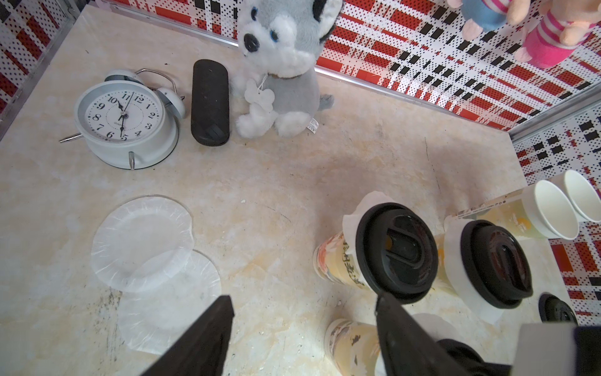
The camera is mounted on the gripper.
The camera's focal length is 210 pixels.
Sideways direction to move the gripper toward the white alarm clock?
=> left
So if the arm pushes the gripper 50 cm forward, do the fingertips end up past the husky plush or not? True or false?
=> true
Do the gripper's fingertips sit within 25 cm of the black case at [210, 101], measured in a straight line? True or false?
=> false
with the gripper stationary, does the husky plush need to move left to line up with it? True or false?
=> false
